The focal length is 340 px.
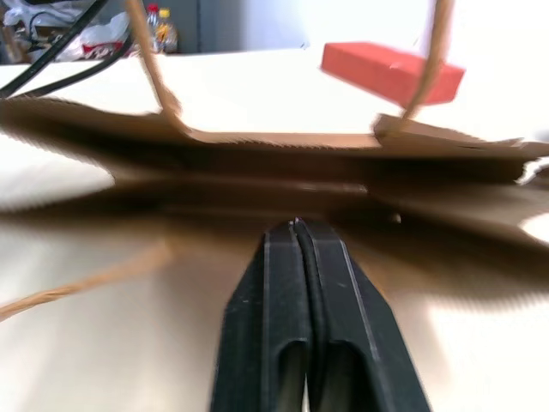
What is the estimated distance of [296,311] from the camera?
0.188 feet

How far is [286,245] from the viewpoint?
7.0cm

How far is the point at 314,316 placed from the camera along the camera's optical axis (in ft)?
0.192

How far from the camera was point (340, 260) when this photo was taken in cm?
6.8

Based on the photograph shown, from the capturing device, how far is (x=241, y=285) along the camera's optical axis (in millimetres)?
64

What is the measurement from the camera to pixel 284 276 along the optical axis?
2.49 inches

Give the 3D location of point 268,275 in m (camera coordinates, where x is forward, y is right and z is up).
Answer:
(0.064, 0.000, -0.013)

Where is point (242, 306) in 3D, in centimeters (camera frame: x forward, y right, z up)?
(6.0, -0.5, -1.8)

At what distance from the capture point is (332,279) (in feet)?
0.211

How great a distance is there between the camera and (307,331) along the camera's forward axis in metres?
0.055

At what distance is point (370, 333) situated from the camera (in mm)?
58

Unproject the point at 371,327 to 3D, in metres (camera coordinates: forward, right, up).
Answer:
(0.059, 0.018, -0.021)
